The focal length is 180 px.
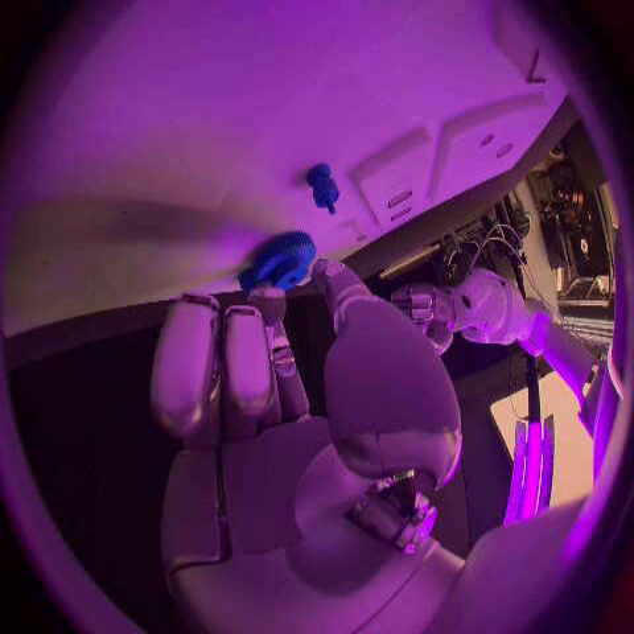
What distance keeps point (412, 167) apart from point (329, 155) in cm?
6.3

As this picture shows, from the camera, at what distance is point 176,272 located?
102mm

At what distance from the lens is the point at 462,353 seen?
2062 mm

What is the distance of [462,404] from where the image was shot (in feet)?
5.563

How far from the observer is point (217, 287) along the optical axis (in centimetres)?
16.0

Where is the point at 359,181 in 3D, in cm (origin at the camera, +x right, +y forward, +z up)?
(3.0, 9.6, 6.7)

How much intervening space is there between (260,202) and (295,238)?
5.0 centimetres

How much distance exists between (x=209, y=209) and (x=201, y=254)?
38mm

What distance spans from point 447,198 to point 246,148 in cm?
24.9

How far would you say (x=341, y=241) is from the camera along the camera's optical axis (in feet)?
0.644

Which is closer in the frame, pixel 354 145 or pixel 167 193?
pixel 167 193

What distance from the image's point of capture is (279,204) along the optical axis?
9.6cm

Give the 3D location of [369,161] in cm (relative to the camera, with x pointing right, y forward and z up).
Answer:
(3.4, 8.7, 7.3)

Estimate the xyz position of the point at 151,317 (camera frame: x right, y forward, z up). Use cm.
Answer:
(-17.3, 14.5, -0.1)

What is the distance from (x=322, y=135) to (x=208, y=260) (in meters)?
0.099

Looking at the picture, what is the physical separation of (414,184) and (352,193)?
5.5 cm

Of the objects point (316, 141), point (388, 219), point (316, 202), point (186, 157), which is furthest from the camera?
point (388, 219)

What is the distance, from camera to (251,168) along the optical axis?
64 millimetres

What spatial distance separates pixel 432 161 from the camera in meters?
0.092

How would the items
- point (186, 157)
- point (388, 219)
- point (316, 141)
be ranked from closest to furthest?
point (186, 157), point (316, 141), point (388, 219)

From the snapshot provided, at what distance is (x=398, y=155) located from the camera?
80 mm

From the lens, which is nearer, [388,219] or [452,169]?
[452,169]

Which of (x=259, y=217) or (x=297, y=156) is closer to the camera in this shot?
(x=297, y=156)
